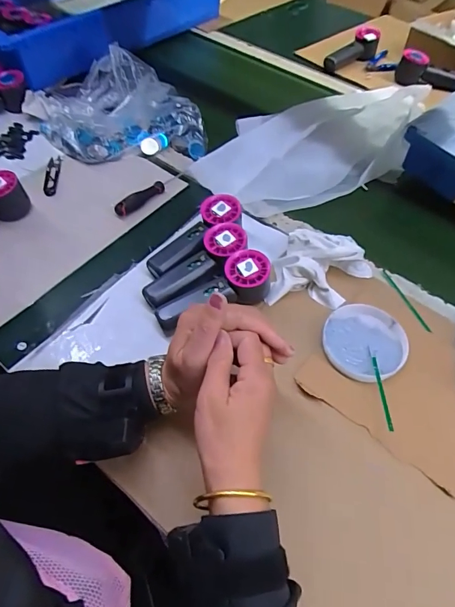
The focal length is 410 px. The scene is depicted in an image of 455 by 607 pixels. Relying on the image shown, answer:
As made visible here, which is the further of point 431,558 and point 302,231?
point 302,231

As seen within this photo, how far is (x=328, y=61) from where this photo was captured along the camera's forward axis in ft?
3.159

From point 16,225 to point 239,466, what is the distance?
0.510 metres

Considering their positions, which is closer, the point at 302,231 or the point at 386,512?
the point at 386,512

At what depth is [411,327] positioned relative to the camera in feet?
1.759

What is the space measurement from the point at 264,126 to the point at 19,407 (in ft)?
1.881

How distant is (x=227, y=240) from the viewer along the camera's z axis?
546 millimetres

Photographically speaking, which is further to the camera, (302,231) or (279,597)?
(302,231)

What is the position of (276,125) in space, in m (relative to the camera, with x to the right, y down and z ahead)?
(0.086, -0.311, 0.721)

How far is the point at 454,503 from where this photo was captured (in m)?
0.414

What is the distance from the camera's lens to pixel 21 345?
20.10 inches

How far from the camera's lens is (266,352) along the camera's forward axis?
379 mm

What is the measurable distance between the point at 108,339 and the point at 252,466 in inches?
11.08

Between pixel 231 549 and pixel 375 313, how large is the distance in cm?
34.6

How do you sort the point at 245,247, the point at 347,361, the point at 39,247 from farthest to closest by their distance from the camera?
the point at 39,247 > the point at 245,247 > the point at 347,361

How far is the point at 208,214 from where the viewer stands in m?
0.581

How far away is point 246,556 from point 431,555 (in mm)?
213

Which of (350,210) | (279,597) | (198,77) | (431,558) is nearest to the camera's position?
(279,597)

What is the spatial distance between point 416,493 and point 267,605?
21.9 cm

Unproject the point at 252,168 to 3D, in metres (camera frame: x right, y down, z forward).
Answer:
(0.041, -0.223, 0.682)

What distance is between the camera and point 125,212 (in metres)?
0.639

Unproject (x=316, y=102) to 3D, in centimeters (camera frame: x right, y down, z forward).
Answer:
(16.4, -37.1, 76.2)

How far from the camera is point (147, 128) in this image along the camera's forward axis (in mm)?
741
